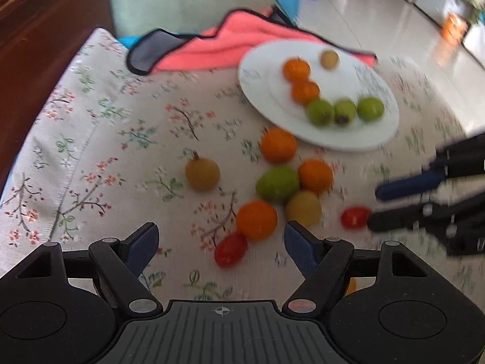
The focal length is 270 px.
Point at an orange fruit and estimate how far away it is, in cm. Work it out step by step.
Position in the image: (255, 222)
Edge pixels: (235, 220), (277, 220)
Size in pixels = 277 - 235 = 42 px
Physical size ≈ 3.0 cm
Depth = focal length * physical size / size in pixels = 270 * 3.0 / 42 = 19.3 cm
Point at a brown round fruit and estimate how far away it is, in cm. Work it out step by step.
Position in the image: (201, 171)
Edge pixels: (185, 165), (218, 183)
Size in pixels = sqrt((218 - 185)^2 + (183 - 165)^2) = 38 px
Physical size ≈ 2.9 cm
Depth = focal length * physical size / size in pixels = 270 * 2.9 / 38 = 20.6 cm
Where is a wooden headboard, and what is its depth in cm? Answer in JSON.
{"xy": [3, 48], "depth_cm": 16.4}
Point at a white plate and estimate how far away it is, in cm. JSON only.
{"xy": [266, 87], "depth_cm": 30.0}
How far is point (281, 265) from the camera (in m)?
0.187
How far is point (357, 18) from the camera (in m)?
1.415
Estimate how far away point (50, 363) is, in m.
0.033
